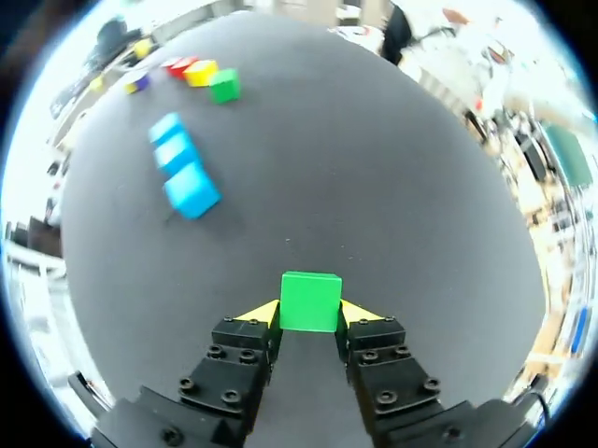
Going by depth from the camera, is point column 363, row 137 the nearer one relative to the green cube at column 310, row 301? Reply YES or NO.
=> NO.
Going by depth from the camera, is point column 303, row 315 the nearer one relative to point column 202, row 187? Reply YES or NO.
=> YES.
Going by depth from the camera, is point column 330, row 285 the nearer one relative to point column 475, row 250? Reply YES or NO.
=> YES.
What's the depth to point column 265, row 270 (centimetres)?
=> 14.7 cm.
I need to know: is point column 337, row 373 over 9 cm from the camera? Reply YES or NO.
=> YES.
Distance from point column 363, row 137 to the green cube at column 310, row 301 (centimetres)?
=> 16.0 cm.
